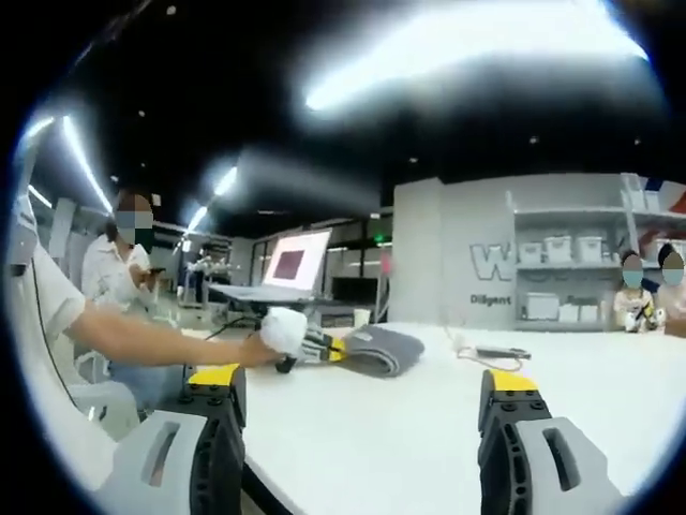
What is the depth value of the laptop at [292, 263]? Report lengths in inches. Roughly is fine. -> about 32 in
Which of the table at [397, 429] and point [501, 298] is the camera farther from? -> point [501, 298]
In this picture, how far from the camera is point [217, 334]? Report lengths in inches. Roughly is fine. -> about 21 in
